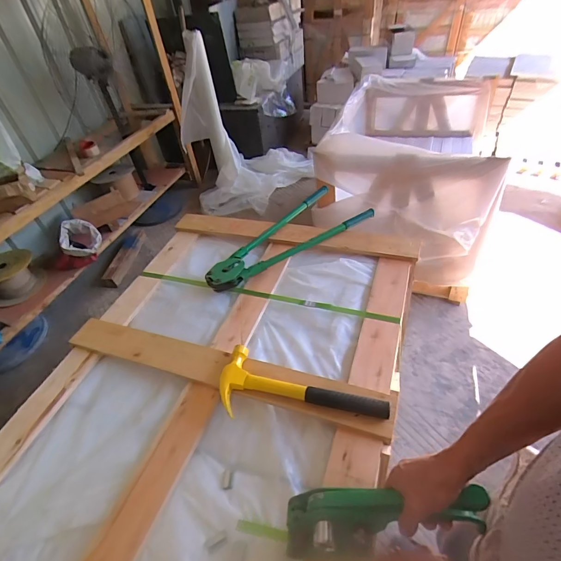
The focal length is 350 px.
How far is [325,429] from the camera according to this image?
0.624 meters

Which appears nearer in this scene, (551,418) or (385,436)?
(551,418)

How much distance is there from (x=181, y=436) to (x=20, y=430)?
352mm

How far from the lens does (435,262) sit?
1.669m

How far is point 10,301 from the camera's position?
6.611ft

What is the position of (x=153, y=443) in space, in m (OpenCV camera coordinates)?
(-0.242, 0.311, 0.669)

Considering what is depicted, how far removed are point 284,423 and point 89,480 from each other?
1.232ft

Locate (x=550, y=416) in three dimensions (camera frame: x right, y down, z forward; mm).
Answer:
(321, 161, 418)

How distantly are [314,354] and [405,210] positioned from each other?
3.418ft

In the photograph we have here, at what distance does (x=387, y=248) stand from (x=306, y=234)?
0.244m

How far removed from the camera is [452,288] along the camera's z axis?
1.807m

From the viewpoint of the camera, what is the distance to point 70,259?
2045mm

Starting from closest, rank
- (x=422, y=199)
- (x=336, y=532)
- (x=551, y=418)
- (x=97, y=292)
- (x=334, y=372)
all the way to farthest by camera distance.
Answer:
(x=551, y=418) → (x=336, y=532) → (x=334, y=372) → (x=422, y=199) → (x=97, y=292)

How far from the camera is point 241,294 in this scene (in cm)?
90.5

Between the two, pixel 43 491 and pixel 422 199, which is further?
pixel 422 199

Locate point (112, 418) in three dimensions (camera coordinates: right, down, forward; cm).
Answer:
(-35.1, 29.0, 73.7)

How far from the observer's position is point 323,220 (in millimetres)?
1818

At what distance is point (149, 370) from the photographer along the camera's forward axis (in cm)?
77.3

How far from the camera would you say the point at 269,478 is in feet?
1.978

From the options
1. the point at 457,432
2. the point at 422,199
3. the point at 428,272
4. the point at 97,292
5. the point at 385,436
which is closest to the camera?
the point at 385,436

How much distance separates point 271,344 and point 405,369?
3.293ft

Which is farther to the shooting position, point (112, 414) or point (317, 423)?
point (112, 414)

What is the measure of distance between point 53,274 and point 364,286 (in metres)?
2.020
